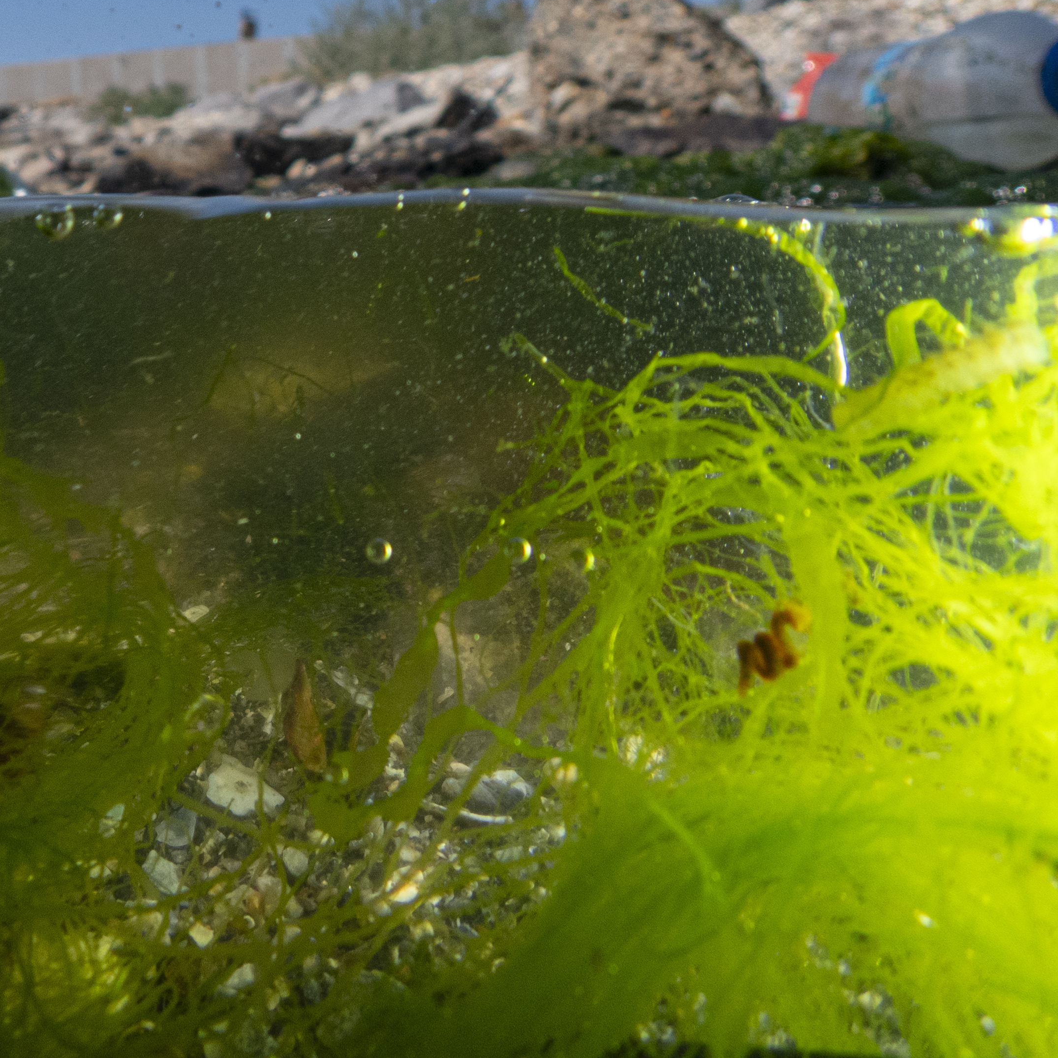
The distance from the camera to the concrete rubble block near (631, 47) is 145 centimetres.
